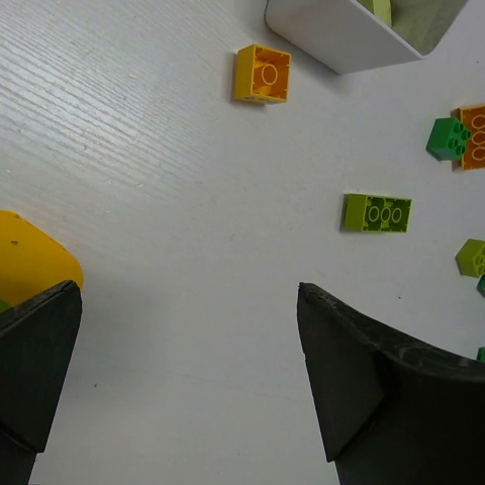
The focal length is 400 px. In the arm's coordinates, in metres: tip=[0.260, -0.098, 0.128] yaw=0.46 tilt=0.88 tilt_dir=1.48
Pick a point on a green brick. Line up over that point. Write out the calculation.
Green brick: at (450, 135)
Spot straight below the gripper: (94, 246)
Gap right in the image ~ 0.340 m
Gap up in the image ~ 0.084 m
Image right, in the arm's axes = (cos(yaw), sin(yaw)) = (cos(0.46), sin(0.46)) = (0.896, 0.444)
Image up, in the arm's axes = (-sin(yaw), cos(yaw)) = (-0.444, 0.896)
Move = gap right * image right + gap up * image up = 0.340 * (0.896, 0.444) + 0.084 * (-0.444, 0.896) = (0.267, 0.226) m
Goal = tip + move = (0.260, -0.098) + (0.267, 0.226) = (0.527, 0.128) m
Length of the move = sqrt(0.267**2 + 0.226**2) = 0.350 m
Lined up before the move (within 0.02 m)? 0.350 >= 0.02, so no
